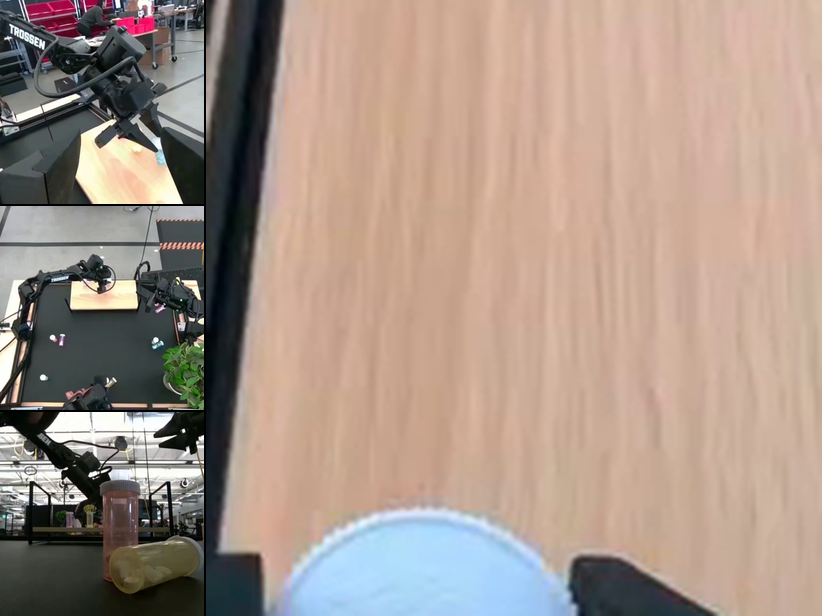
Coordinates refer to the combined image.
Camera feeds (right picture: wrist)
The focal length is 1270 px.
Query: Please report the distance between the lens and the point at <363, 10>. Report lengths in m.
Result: 0.224 m
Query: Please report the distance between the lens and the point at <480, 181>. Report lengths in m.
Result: 0.204 m
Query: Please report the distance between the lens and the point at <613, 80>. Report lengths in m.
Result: 0.211 m
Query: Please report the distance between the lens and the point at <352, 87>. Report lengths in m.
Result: 0.216 m
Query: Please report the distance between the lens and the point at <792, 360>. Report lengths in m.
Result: 0.185 m
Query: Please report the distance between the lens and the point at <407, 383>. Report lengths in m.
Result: 0.187 m
